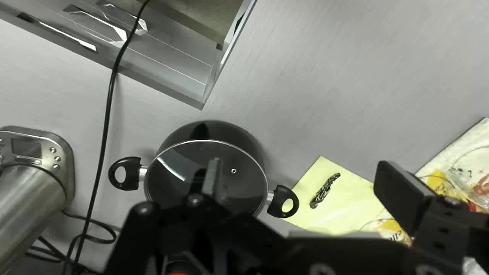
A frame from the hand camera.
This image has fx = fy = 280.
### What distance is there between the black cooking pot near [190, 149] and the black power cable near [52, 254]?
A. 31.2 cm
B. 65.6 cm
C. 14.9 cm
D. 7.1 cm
B

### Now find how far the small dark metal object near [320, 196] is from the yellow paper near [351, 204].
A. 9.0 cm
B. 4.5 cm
A

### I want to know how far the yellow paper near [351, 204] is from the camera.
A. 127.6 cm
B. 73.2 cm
B

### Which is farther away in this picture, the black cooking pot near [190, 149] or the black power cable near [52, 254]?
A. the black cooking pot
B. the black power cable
B

